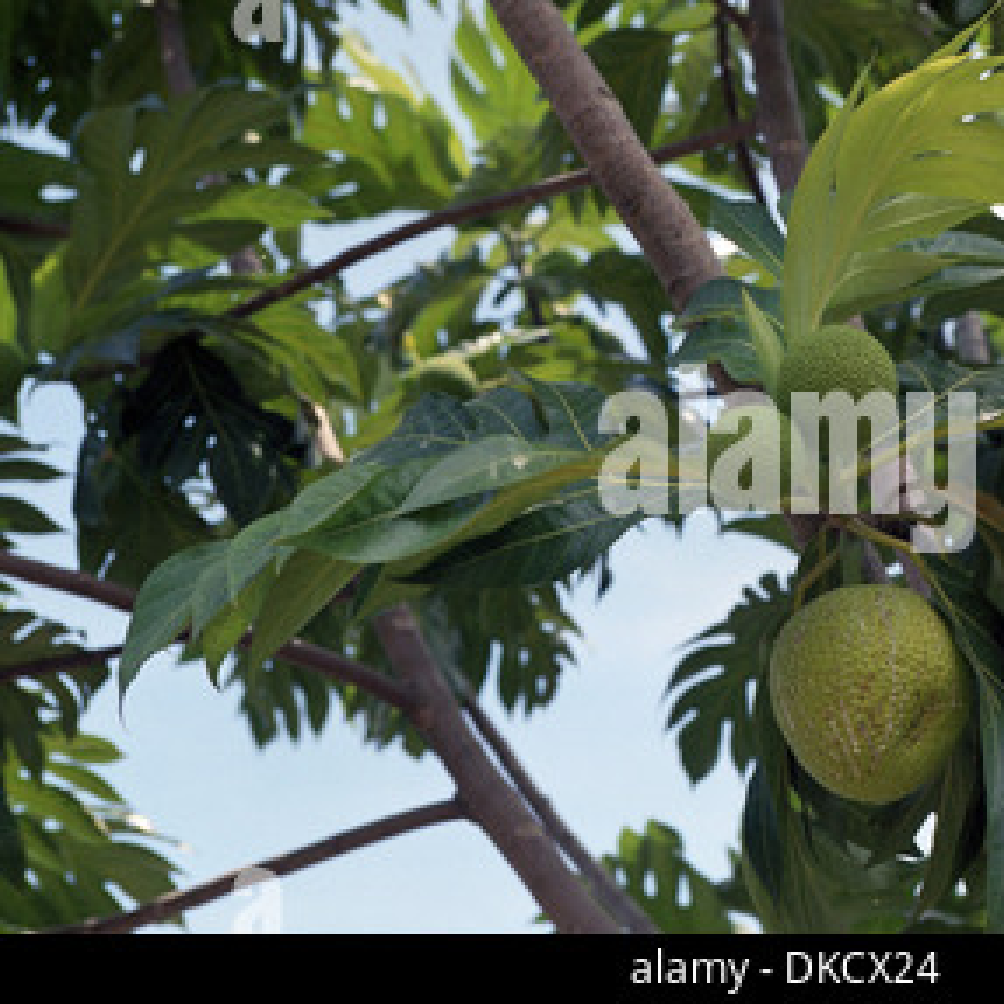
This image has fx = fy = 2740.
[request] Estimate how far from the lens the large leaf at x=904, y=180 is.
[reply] 2.04 m
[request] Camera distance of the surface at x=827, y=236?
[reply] 2.02 m
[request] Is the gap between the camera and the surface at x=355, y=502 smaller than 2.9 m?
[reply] yes
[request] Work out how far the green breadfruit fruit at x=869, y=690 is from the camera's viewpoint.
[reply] 1.94 m
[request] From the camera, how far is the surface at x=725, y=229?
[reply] 2.23 m
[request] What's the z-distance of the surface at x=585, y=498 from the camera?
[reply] 1.99 m
